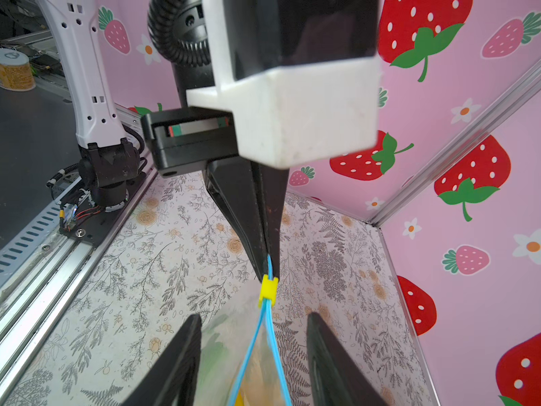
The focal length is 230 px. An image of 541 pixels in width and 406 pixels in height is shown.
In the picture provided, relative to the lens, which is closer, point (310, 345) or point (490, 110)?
point (310, 345)

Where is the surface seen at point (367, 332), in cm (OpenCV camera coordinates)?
(21.6, 27.4, 53.9)

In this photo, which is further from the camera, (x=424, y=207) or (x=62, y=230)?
(x=424, y=207)

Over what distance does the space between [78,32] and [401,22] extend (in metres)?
0.596

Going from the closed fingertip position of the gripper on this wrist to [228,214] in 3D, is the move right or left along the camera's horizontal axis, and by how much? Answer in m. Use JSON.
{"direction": "left", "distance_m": 0.022}

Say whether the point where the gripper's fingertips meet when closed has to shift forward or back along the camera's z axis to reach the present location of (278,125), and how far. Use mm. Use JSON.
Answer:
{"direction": "back", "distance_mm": 45}

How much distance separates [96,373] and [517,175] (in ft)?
2.826

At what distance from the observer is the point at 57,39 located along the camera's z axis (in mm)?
275

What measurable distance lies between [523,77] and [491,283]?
437 mm

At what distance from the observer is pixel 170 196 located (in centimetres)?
53.7

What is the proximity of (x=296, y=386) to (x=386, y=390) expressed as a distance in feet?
0.660

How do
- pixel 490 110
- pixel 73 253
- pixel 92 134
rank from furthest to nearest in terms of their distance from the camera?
pixel 490 110 > pixel 73 253 > pixel 92 134

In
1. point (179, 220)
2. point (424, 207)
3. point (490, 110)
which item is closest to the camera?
point (179, 220)

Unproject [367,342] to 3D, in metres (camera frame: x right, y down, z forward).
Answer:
(0.209, 0.285, 0.523)

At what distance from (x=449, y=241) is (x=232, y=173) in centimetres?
70.3

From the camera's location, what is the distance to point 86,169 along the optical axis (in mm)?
347

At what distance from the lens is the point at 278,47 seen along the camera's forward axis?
0.043 metres

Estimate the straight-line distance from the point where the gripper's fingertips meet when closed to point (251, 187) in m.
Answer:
0.063

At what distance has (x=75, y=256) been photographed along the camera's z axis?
37.4cm

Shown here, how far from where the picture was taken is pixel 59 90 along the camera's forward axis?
1.910 feet

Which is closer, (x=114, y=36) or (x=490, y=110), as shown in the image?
(x=114, y=36)

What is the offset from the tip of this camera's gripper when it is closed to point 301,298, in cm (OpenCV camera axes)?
(7.5, 15.1, 42.4)

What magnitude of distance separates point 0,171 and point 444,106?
99.8 centimetres

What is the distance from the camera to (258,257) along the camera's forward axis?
135 millimetres

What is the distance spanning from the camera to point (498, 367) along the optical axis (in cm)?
47.0

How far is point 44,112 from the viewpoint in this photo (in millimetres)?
523

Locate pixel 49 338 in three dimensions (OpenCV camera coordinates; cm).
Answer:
(-31.3, 18.0, 30.2)
